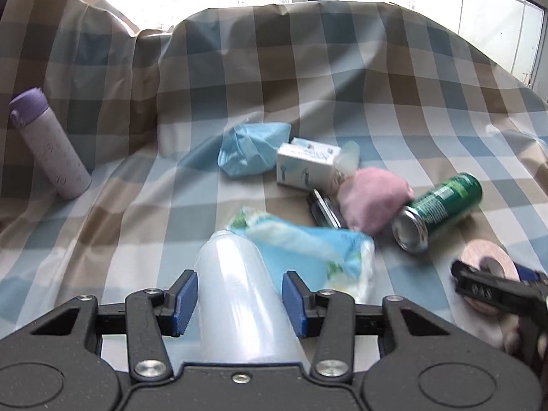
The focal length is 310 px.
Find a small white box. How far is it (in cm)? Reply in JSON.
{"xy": [307, 168], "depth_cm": 37.1}
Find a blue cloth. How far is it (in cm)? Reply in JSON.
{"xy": [250, 146], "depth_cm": 40.6}
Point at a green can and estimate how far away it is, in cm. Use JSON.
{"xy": [451, 200], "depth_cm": 29.3}
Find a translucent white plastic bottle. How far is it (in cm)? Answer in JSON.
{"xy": [245, 325], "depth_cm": 11.0}
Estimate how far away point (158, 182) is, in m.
0.415
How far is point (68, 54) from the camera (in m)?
0.416
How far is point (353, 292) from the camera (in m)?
0.246
